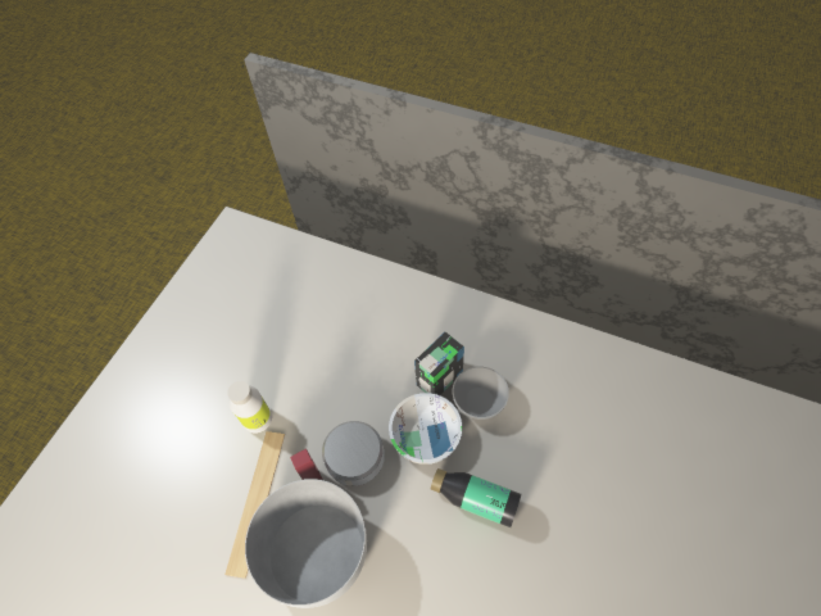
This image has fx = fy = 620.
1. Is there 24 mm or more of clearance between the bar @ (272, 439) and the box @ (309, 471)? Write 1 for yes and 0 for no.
1
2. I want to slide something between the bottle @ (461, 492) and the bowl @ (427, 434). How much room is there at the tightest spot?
8 mm
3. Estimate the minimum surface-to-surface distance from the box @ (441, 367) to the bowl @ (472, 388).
9 mm
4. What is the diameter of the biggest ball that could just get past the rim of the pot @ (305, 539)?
144 mm
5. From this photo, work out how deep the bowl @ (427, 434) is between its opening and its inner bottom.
30 mm
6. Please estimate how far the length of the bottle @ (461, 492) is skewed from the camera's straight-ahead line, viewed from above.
63°
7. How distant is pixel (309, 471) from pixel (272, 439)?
111 mm
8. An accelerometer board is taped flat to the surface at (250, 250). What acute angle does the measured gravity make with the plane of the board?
90°
